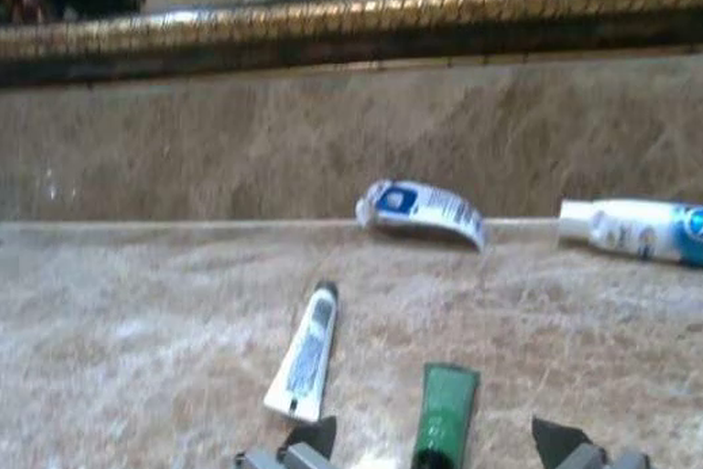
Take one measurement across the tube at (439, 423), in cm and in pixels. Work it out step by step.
Physical span: about 2.8 cm
Opposite edges: (419, 421), (468, 428)
Apparent span = sqrt((468 - 419)^2 + (428 - 421)^2) = 49 px
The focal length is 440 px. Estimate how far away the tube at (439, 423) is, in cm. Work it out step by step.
Depth = focal length * physical span / apparent span = 440 * 2.8 / 49 = 25.1 cm
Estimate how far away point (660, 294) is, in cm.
35.9
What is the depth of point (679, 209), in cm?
38.4
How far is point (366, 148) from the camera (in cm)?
48.8
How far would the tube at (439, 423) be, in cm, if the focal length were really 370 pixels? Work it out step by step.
Depth = focal length * physical span / apparent span = 370 * 2.8 / 49 = 21.1 cm
